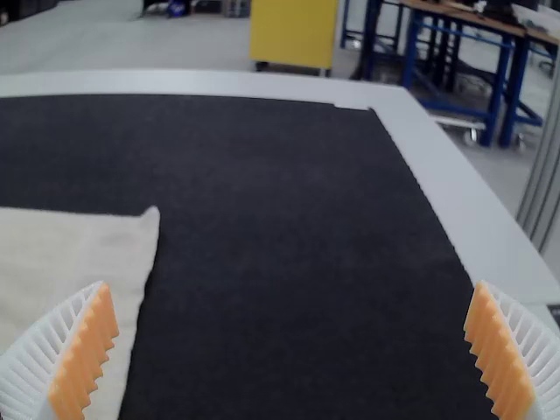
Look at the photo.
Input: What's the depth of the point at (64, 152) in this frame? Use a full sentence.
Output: The distance from the camera to the point at (64, 152) comes out to 0.611 m.
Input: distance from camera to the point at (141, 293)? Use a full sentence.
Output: The point at (141, 293) lies at roughly 0.383 m from the camera.
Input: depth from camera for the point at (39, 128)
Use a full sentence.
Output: The point at (39, 128) sits 0.688 m from the camera.
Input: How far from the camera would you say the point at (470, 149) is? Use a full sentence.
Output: The distance from the camera to the point at (470, 149) is 2.980 m.
